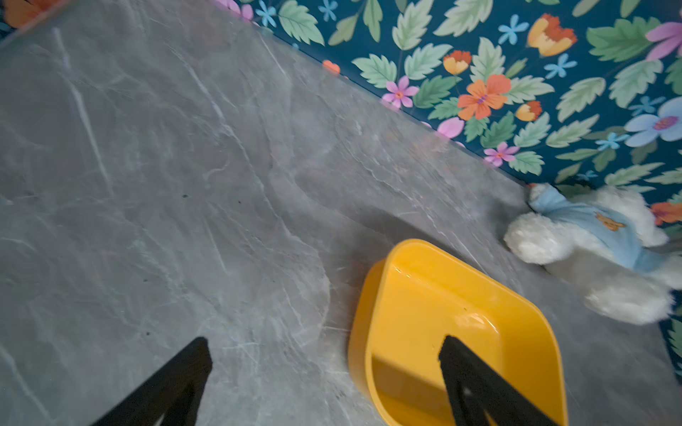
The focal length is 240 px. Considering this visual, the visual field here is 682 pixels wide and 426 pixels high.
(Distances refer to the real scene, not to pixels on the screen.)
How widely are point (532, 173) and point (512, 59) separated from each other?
0.828 ft

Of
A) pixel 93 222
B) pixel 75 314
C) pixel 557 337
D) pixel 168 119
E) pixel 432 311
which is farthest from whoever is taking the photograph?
pixel 557 337

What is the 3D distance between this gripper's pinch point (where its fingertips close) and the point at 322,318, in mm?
176

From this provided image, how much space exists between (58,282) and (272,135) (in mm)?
246

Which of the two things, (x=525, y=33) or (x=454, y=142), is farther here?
(x=454, y=142)

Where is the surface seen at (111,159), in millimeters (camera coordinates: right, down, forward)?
(-223, -52, 243)

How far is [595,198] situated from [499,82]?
0.267 m

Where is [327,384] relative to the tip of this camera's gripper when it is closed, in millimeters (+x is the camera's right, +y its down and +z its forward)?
(-3, 112, 146)

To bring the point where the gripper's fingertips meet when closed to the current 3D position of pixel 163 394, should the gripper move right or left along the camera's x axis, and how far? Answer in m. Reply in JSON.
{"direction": "left", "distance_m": 0.044}

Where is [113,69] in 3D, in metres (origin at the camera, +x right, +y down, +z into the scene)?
(-0.252, -0.157, 0.276)

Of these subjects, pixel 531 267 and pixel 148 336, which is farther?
pixel 531 267

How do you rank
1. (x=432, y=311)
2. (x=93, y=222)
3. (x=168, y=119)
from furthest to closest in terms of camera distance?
(x=432, y=311), (x=168, y=119), (x=93, y=222)

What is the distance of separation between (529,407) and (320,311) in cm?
21.5

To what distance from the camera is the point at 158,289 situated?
0.220 metres

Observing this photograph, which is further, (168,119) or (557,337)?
(557,337)

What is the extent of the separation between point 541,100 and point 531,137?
74 mm

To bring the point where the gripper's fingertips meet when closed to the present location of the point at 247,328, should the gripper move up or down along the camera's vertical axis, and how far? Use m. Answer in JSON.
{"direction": "down", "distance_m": 0.054}

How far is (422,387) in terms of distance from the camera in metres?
0.272

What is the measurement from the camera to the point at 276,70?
0.365 m

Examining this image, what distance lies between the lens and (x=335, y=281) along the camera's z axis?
281mm

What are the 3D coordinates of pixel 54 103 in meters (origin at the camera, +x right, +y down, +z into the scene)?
(-0.281, -0.106, 0.242)

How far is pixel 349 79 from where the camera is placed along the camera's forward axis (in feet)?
1.378

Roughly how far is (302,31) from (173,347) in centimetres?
42.7

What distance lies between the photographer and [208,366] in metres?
0.090

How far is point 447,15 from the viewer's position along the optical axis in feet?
1.061

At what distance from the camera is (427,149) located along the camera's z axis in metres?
0.431

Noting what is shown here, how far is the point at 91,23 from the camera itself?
0.287m
